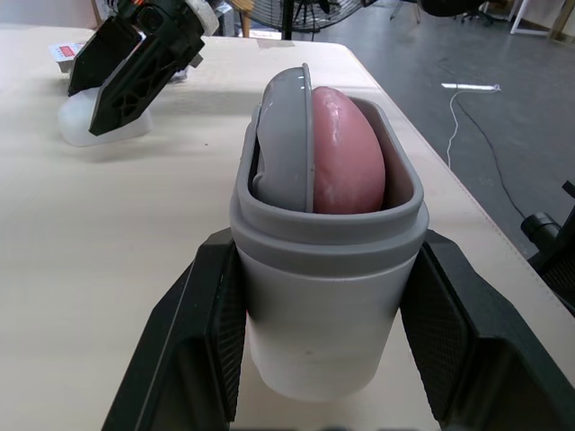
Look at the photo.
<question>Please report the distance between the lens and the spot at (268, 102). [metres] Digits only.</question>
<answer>0.08</answer>
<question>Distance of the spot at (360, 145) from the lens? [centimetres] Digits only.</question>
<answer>7</answer>
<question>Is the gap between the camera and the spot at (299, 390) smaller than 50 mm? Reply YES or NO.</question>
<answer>NO</answer>
